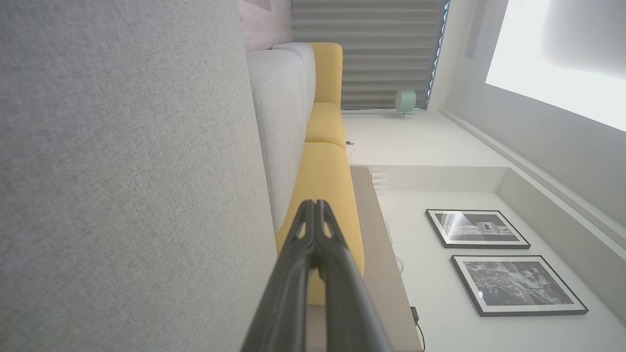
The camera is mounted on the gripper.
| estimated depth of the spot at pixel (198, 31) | 0.218 metres |
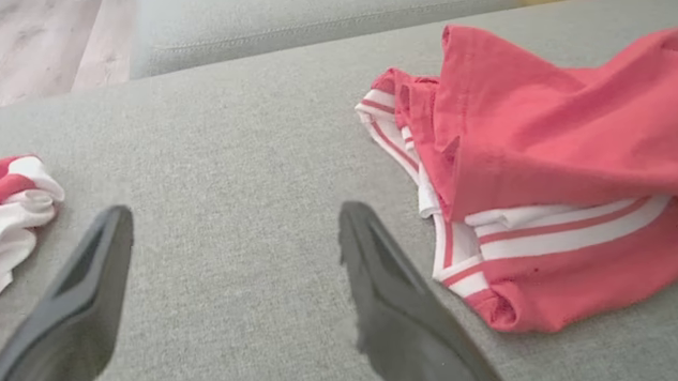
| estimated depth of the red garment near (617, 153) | 0.259 metres |
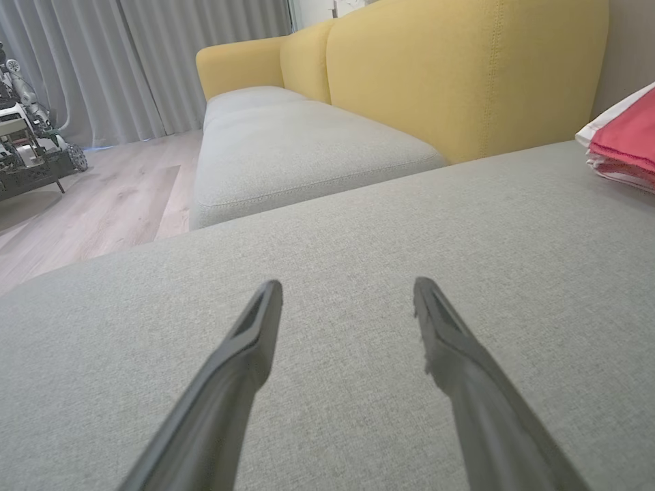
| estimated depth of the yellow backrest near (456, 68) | 0.678 metres |
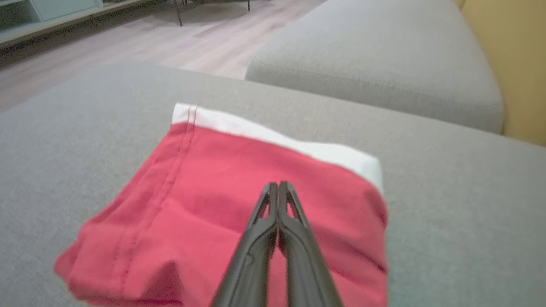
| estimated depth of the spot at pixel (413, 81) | 0.456 metres |
